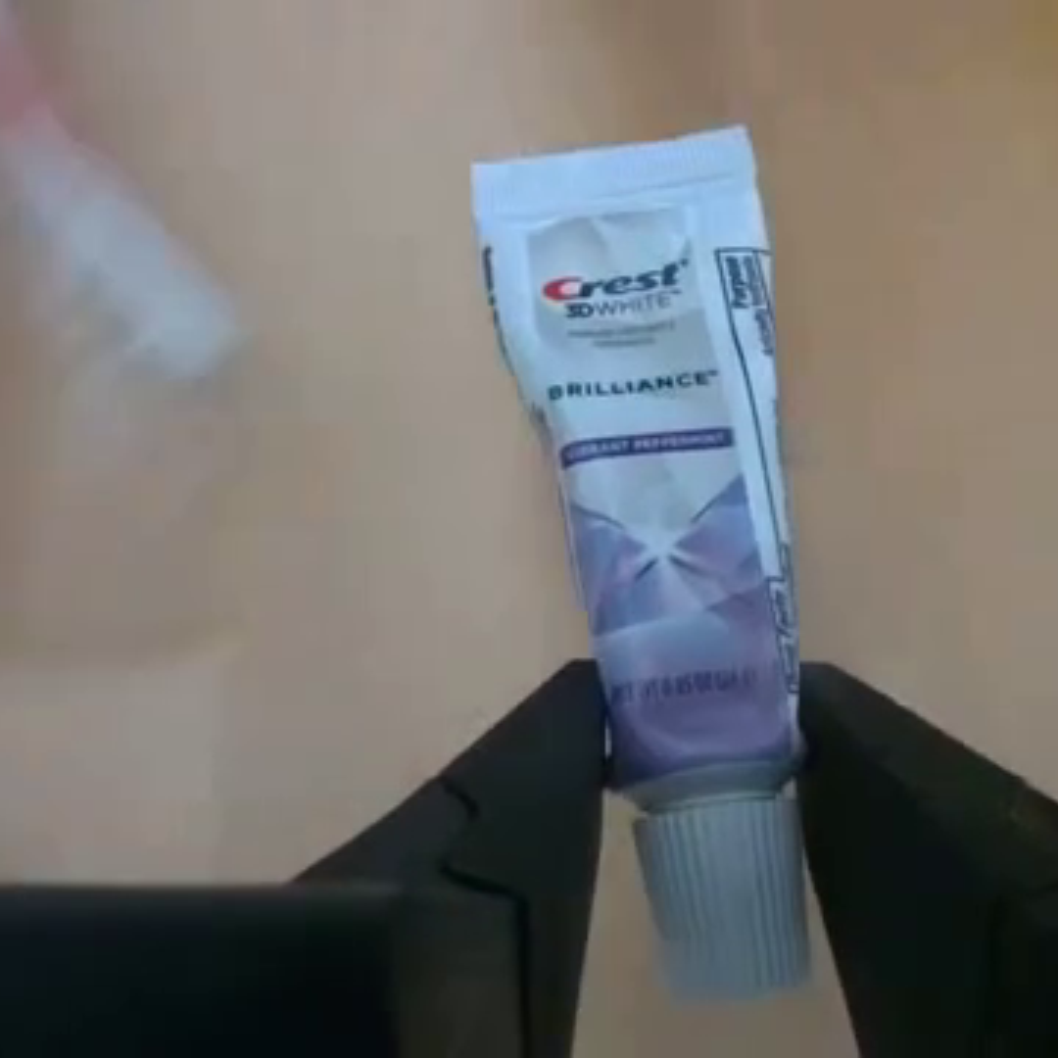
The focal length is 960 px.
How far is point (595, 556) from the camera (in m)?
0.100
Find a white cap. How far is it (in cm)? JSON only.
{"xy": [721, 886], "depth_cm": 9.0}
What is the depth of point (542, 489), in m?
0.156
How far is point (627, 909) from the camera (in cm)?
13.6
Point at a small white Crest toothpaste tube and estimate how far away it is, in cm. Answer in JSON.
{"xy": [642, 442], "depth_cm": 10.4}
